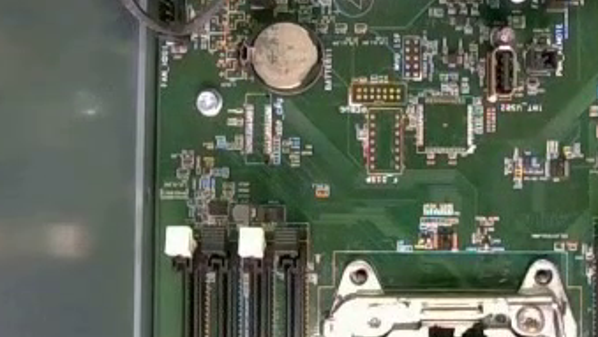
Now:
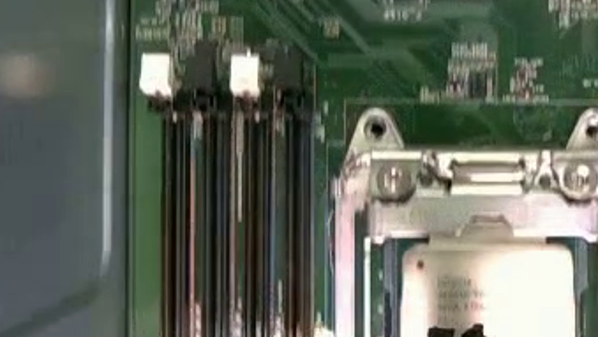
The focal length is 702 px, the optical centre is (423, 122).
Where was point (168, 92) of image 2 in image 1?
[188, 255]
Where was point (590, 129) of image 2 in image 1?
[539, 274]
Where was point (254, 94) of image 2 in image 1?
[258, 256]
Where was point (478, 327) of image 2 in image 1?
out of view
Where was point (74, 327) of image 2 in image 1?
out of view
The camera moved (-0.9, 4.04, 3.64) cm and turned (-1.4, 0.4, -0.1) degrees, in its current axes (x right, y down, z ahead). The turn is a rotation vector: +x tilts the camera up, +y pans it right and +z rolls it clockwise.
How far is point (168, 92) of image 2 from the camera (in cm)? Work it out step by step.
Match in image 1: (188, 255)
Lens distortion: small
Corrected for the turn = (188, 255) rotated by (1.4, -0.4, 0.1) degrees = (183, 237)
Shift in y = 237 - 92 = 145 px
Pixels from centre = 237 - 122 = 115 px
Depth = (focal length * move down - pixels from centre * move ahead) / shift = (702 * 4.04 - 115 * 3.64) / 145 = (2836.08 - 418.6) / 145 = 2417.48 / 145 = 16.7 cm
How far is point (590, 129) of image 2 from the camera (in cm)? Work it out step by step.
Match in image 1: (539, 274)
Lens distortion: small
Corrected for the turn = (539, 274) rotated by (1.4, -0.4, 0.1) degrees = (533, 256)
Shift in y = 256 - 129 = 127 px
Pixels from centre = 256 - 122 = 134 px
Depth = (focal length * move down - pixels from centre * move ahead) / shift = (702 * 4.04 - 134 * 3.64) / 127 = (2836.08 - 487.76) / 127 = 2348.32 / 127 = 18.5 cm
